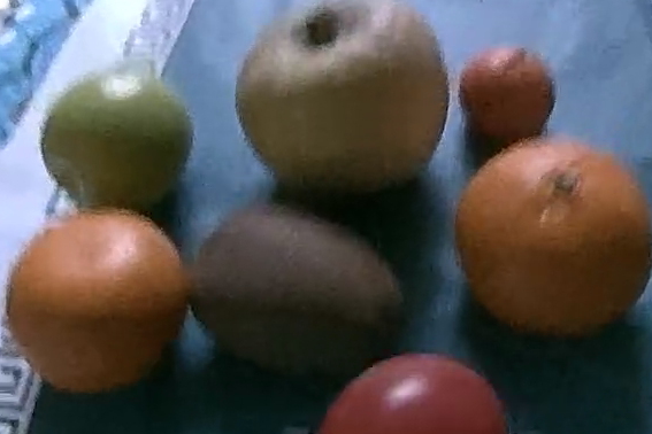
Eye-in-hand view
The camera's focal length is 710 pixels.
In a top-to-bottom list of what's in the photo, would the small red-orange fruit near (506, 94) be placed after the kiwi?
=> no
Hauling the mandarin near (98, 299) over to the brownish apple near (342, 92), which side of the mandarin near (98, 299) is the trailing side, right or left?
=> left
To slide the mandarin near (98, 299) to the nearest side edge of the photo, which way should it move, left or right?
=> left
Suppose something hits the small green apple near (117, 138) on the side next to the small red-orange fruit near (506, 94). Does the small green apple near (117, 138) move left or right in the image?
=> left
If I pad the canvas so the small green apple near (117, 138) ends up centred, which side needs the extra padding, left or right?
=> left
